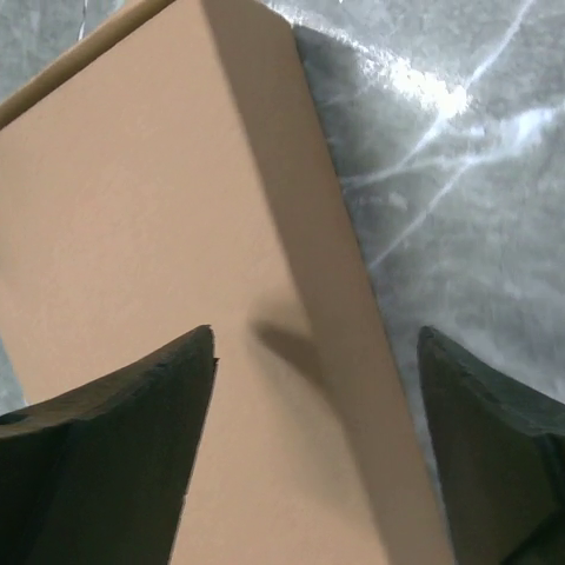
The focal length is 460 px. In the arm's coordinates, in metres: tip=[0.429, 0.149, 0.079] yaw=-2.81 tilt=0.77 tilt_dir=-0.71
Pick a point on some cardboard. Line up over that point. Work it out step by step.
Cardboard: at (146, 197)
Where the gripper would land: (329, 327)
Error right in the image ≈ -0.069 m
Error up in the image ≈ 0.044 m
Image right, in the arm's axes = (cos(yaw), sin(yaw)) = (cos(-2.81), sin(-2.81)) = (-0.946, -0.326)
Image up, in the arm's axes = (-sin(yaw), cos(yaw)) = (0.326, -0.946)
Move = error right × image right + error up × image up = -0.069 × (-0.946, -0.326) + 0.044 × (0.326, -0.946) = (0.080, -0.019) m
Goal = tip + move = (0.429, 0.149) + (0.080, -0.019) = (0.509, 0.130) m
Distance to move = √(0.080² + (-0.019)²) = 0.082 m
Lined up before moving (within 0.02 m)? 0.082 ≥ 0.02, so no
